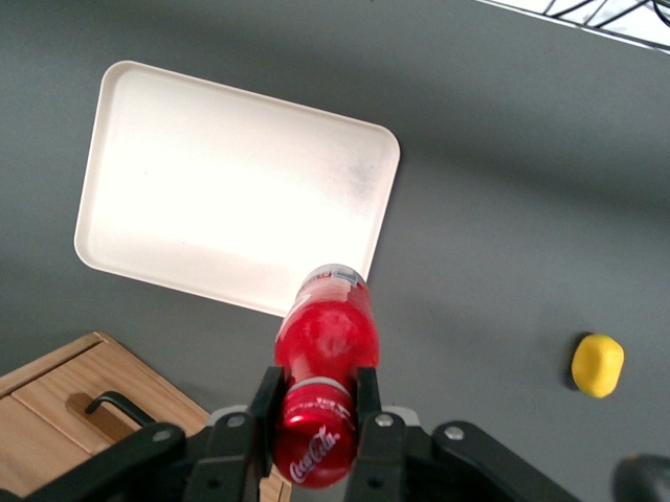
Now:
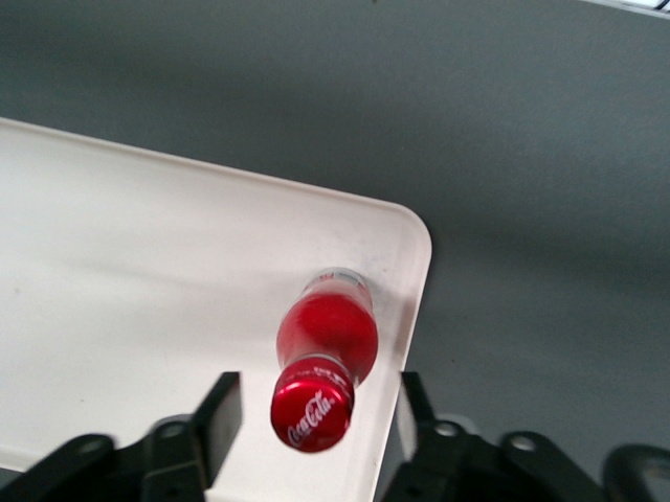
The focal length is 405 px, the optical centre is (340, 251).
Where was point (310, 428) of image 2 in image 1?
moved
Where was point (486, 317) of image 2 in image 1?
[431, 199]
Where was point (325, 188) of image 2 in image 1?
[337, 115]
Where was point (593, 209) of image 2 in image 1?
[499, 135]
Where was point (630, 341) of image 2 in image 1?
[518, 218]
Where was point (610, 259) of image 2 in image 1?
[508, 167]
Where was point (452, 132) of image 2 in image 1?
[416, 84]
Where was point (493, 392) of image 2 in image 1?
[434, 246]
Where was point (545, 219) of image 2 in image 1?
[470, 140]
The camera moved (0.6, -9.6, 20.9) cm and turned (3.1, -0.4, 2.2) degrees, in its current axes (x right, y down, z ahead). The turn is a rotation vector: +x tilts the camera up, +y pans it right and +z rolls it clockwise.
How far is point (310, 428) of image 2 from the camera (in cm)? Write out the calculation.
Match in image 1: it moved, so can't triangulate
Depth ≈ 13.1 cm
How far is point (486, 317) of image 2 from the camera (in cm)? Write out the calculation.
Match in image 1: (431, 199)
Lens distortion: small
With the camera's turn undone = (431, 199) rotated by (-3.1, 0.4, -2.2) degrees = (432, 218)
Parallax in y = 218 − 317 = -99 px
Pixels from centre = 218 − 251 = -33 px
Depth = (focal length × move down − pixels from centre × move ahead) / parallax = (405 × (-9.6) − (-33) × 20.9) / (-99) = (-3888 − (-689.7)) / (-99) = -3198.3 / (-99) = 32.3 cm
